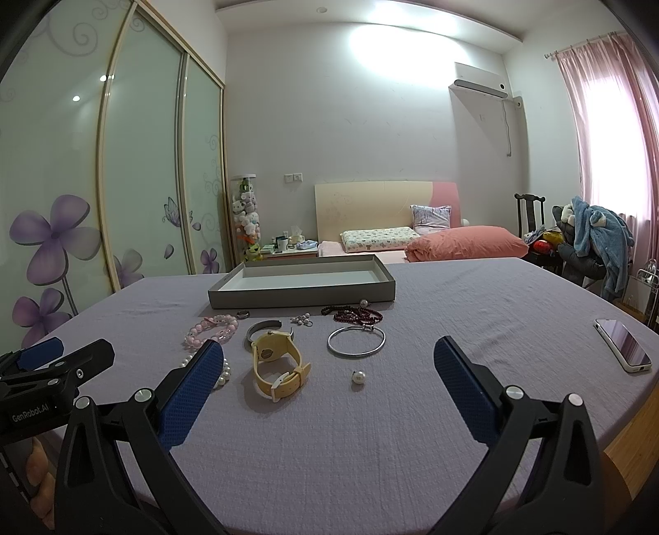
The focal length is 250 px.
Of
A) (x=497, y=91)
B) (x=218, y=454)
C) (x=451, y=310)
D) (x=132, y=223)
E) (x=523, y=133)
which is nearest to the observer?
(x=218, y=454)

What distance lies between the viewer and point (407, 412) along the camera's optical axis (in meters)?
0.182

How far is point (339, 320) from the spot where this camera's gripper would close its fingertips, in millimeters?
235

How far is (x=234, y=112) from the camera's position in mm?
2125

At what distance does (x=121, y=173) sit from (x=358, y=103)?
218.1 centimetres

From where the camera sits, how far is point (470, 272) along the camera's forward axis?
1.702ft

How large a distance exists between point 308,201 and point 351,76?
143.0 centimetres

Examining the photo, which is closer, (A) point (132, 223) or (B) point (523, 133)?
(A) point (132, 223)

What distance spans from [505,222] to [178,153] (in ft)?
10.903

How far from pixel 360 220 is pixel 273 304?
6.766ft

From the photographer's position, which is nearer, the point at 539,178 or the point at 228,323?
the point at 228,323

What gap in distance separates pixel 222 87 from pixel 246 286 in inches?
100.86

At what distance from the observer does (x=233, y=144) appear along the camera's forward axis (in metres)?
2.212

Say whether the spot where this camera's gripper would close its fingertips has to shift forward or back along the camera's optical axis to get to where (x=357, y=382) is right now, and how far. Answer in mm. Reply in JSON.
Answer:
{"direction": "forward", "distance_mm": 97}

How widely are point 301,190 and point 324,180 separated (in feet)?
0.784

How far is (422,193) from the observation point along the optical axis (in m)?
2.326

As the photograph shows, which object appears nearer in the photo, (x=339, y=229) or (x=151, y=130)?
(x=151, y=130)

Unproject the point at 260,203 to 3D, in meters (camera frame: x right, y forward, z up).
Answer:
(-0.673, 2.375, 0.625)

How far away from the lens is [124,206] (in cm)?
92.6

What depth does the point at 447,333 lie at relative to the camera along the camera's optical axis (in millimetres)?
295

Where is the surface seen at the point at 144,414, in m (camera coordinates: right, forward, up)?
(-0.054, 0.050, -0.043)

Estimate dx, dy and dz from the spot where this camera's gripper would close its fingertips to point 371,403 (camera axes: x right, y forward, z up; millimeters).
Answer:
(36, 70, -84)

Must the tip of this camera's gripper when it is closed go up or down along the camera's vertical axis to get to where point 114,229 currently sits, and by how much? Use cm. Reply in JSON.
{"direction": "up", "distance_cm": 21.1}

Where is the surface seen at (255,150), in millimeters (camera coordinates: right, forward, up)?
(-720, 2242, 1149)

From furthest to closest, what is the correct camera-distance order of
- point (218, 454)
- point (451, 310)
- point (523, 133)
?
point (523, 133) > point (451, 310) > point (218, 454)

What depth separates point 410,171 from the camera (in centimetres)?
234.1

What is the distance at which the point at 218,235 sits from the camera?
6.995 ft
